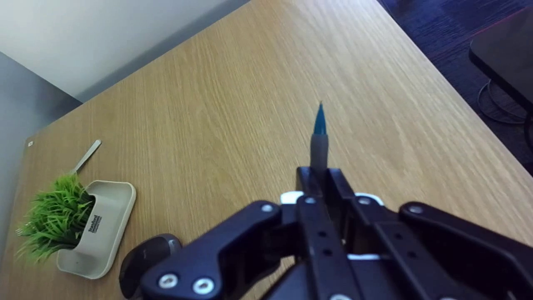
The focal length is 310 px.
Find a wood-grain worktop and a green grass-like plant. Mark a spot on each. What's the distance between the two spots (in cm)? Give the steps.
Wood-grain worktop: at (216, 116), depth ≈ 45.7 cm
Green grass-like plant: at (54, 216), depth ≈ 38.6 cm
Gap in the image plane ≈ 23.5 cm
Depth gap = 45.7 − 38.6 = 7.1 cm
Distance = √(gap in the image plane² + depth gap²) = √(23.5² + 7.1²) = 24.5 cm
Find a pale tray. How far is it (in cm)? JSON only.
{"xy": [118, 198], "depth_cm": 46.9}
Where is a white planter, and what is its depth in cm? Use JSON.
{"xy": [92, 233], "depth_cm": 42.0}
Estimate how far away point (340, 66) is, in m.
0.40
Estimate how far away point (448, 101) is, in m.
0.33
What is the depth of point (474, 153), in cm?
29.5
